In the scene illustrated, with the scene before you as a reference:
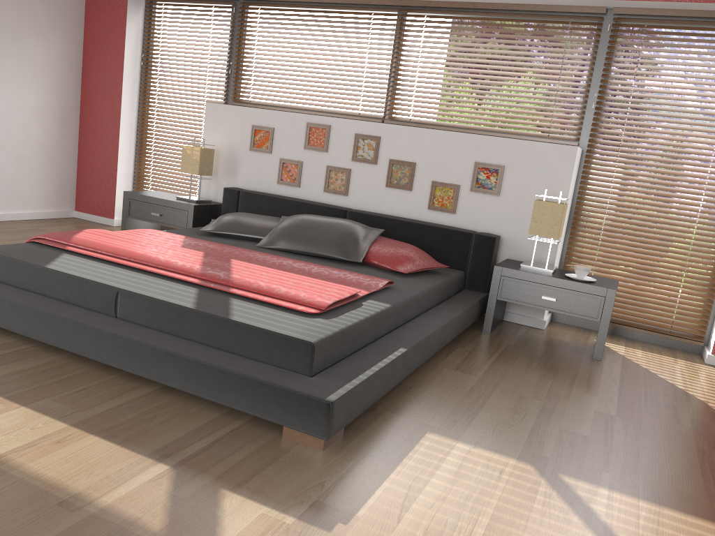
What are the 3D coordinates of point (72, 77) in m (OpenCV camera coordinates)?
(-2.56, -1.72, 5.58)

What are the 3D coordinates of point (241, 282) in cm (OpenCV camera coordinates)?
(-51, 6, 275)

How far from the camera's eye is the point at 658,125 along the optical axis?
3942mm

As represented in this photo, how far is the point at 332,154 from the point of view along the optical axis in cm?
460

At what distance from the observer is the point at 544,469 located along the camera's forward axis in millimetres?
2159

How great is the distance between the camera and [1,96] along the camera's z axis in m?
5.01

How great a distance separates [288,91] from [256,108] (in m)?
0.35

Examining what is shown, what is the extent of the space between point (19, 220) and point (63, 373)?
3549 millimetres

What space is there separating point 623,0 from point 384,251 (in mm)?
2121

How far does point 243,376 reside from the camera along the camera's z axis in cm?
215

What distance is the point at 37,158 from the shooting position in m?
5.42

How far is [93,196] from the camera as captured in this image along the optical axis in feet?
18.9

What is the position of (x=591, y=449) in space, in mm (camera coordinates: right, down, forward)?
(896, 695, 2374)

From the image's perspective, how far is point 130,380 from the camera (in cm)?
241

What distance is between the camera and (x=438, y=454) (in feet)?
7.08

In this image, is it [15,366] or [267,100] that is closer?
[15,366]

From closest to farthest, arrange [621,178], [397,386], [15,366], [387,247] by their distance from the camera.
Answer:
[15,366], [397,386], [387,247], [621,178]

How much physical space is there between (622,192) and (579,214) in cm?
30

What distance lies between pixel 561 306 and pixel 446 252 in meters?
0.85

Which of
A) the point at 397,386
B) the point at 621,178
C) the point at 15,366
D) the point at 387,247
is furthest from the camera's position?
the point at 621,178

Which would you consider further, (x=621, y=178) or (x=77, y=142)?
(x=77, y=142)

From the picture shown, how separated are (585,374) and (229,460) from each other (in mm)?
2095

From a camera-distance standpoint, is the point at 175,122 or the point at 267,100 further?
the point at 175,122
